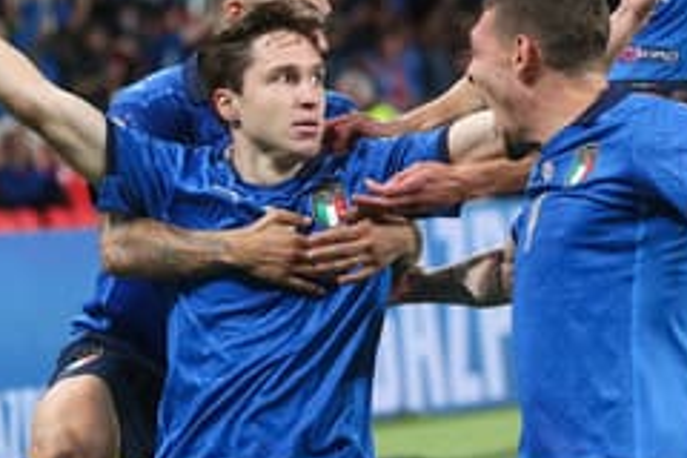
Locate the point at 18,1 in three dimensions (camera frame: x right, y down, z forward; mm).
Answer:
(-2521, -1766, 21348)

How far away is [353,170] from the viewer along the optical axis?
7.09m

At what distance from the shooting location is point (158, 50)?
22.1 meters

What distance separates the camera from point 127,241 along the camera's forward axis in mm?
7040

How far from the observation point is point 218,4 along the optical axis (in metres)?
7.50

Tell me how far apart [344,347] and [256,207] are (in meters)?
0.44

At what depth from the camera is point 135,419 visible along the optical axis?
7.42 m

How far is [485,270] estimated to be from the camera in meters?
7.13

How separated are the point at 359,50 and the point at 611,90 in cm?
1783

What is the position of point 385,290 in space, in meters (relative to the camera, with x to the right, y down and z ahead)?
(0.11, 0.16, 7.04)

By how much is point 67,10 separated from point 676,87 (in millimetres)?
14527

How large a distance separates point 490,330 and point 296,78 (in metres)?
10.5

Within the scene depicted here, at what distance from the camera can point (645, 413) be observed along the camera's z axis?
6.41 metres

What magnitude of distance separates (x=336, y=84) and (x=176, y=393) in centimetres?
1521

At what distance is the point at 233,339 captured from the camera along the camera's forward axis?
22.8 ft

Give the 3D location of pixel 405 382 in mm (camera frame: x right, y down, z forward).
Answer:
(368, 917, 16461)

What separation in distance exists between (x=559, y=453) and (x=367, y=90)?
15.7 metres

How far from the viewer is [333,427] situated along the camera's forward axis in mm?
6925
